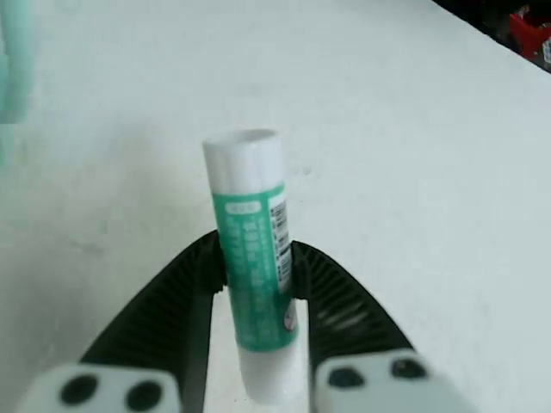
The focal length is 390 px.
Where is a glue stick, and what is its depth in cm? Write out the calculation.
Pixel: (244, 158)
Opposite edges: (226, 272), (291, 261)
Size in the image = √((291 − 226)² + (272 − 261)²) = 66 px
Real size ≈ 2.1 cm
Distance from the camera = focal length × real size / size in the image = 390 × 2.1 / 66 = 12.4 cm
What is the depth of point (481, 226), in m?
0.271
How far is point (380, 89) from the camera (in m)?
0.302
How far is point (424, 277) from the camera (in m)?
0.239
